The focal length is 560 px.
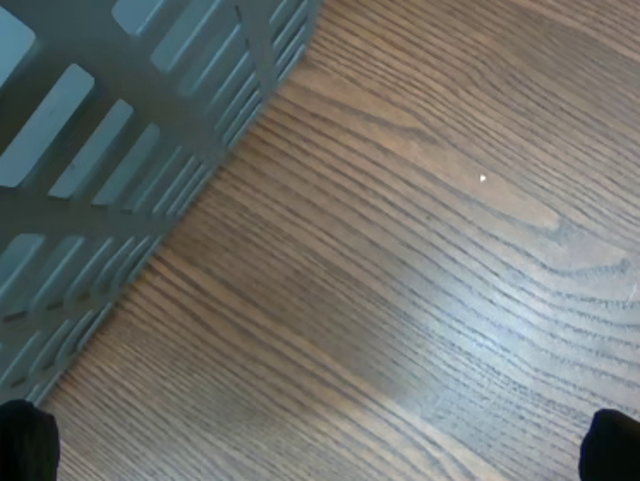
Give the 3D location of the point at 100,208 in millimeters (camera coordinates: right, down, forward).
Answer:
(-71, -10, 179)

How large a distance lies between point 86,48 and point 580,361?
261 millimetres

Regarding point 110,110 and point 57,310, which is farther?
point 57,310

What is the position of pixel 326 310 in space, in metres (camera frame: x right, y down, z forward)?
(0.003, 0.035, 0.284)

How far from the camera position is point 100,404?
286mm

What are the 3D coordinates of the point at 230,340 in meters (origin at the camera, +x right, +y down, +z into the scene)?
(-0.046, 0.051, 0.285)

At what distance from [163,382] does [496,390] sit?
0.168 meters

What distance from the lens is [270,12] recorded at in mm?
197

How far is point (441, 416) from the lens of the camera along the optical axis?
27.8cm

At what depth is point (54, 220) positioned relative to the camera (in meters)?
0.154

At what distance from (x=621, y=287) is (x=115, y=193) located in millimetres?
241

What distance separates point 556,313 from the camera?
0.914 feet

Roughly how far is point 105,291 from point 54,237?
0.101 meters

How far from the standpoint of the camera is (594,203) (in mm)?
281

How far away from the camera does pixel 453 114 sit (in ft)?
0.940

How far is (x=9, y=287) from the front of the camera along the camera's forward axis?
6.18 inches

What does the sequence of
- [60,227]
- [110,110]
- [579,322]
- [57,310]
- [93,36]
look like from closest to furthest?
[93,36] → [110,110] → [60,227] → [57,310] → [579,322]

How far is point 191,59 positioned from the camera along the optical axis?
162 mm

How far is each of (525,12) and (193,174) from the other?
190mm

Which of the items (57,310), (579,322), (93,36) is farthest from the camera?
(579,322)

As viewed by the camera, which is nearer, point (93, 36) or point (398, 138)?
point (93, 36)

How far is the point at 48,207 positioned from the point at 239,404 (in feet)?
0.550

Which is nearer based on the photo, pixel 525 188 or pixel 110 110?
pixel 110 110
